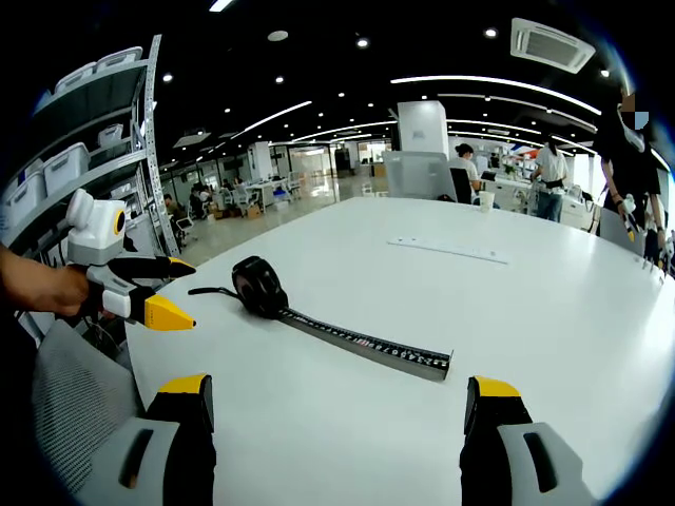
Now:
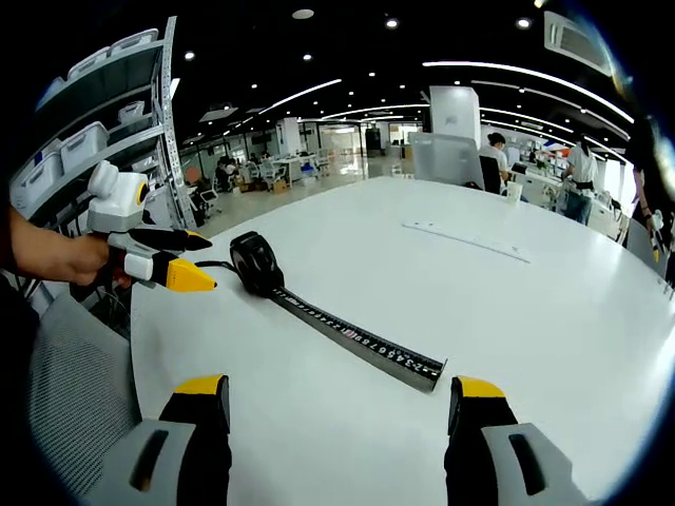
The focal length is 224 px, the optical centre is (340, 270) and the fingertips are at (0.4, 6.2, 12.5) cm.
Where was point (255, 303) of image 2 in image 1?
[261, 324]
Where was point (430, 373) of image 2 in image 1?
[440, 365]
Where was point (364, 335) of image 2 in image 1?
[376, 342]
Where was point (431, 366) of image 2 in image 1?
[440, 358]
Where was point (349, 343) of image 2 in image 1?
[362, 350]
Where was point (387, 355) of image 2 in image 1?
[400, 356]
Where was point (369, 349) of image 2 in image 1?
[382, 353]
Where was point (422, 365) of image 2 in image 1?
[432, 359]
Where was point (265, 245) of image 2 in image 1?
[269, 268]
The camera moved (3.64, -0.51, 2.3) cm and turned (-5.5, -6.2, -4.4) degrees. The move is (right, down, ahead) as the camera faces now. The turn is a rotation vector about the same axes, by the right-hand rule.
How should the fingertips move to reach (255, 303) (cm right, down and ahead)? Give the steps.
In image 1: (261, 324)
Lens distortion: small
With the camera's turn undone = (261, 324) rotated by (5.5, 6.2, 4.4) degrees = (286, 295)
Parallax in x = 286 − 255 = 31 px
Pixels from centre = 286 − 340 = -54 px
Depth = (focal length × move right − pixels from centre × move ahead) / parallax = (224 × 3.64 − (-54) × 2.3) / 31 = (815.36 − (-124.2)) / 31 = 939.56 / 31 = 30.3 cm
Right of the camera ≈ -12.1 cm
Down from the camera ≈ 4.7 cm
Offset = (right, down, depth) − fingertips = (-12.1, 4.7, 30.3) − (0.4, 6.2, 12.5) = (-12.5, -1.5, 17.8) cm
If I closed now, would that point be between the fingertips? no
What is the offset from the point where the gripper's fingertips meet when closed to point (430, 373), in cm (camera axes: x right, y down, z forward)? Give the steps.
In image 1: (440, 365)
Lens distortion: too large to triangulate
Depth by eye ≈ 16.9 cm
Right of the camera ≈ 7.9 cm
Down from the camera ≈ 9.0 cm
Offset = (right, down, depth) − fingertips = (7.9, 9.0, 16.9) − (0.4, 6.2, 12.5) = (7.5, 2.8, 4.4) cm
If I closed now, would that point be between the fingertips? no
